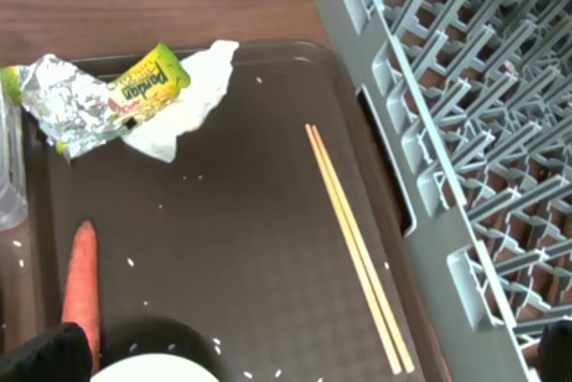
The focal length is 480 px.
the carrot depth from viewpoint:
34.8 cm
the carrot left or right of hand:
left
